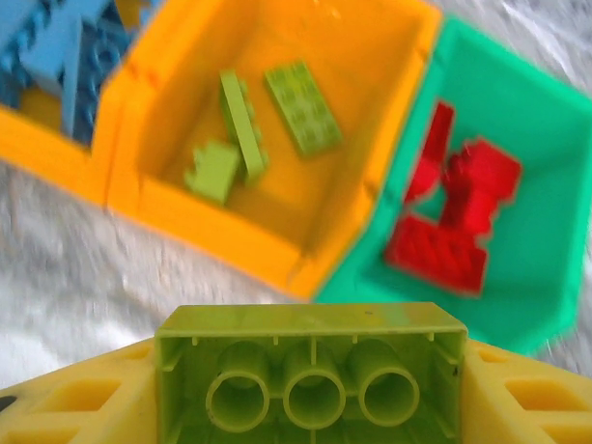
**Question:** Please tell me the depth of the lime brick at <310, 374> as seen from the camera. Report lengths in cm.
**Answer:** 7.4 cm

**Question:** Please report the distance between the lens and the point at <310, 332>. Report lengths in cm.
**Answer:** 7.4 cm

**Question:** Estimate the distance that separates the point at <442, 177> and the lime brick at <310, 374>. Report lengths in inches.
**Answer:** 9.1 in

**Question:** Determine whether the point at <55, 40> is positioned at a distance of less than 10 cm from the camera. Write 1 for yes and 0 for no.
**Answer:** 0

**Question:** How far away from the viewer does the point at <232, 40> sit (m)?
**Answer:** 0.235 m

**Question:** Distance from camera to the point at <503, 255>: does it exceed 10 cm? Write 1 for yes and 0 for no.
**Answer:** 1

